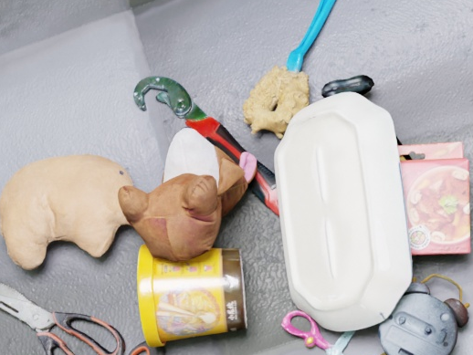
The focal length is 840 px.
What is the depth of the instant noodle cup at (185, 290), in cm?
95.7
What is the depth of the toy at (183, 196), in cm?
94.2
